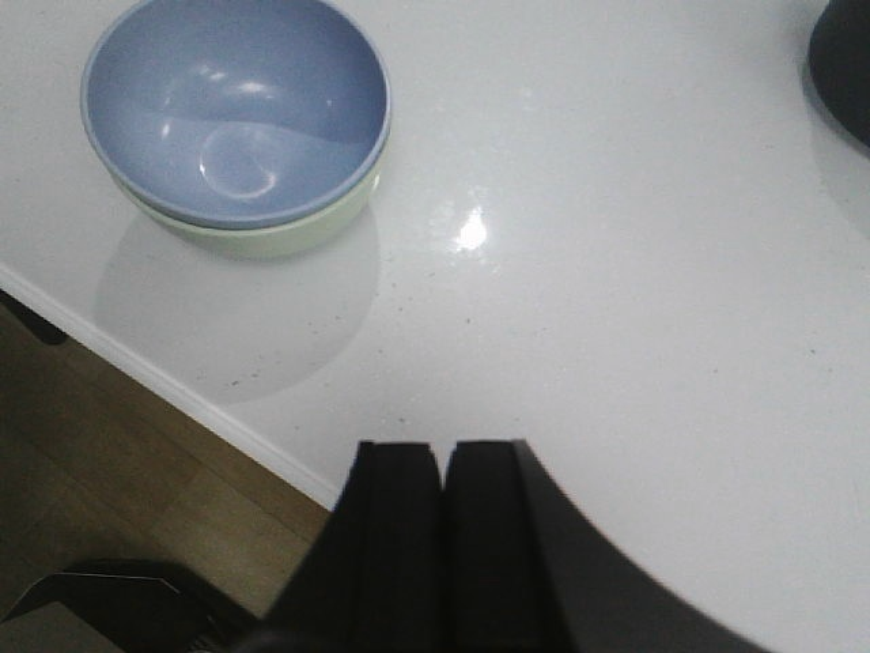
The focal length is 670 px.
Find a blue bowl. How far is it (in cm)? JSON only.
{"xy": [234, 110], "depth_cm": 37.0}
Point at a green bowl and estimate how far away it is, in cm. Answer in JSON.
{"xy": [265, 236], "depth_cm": 29.8}
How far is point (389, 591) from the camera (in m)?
0.078
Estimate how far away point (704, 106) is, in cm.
41.0
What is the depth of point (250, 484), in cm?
111.3
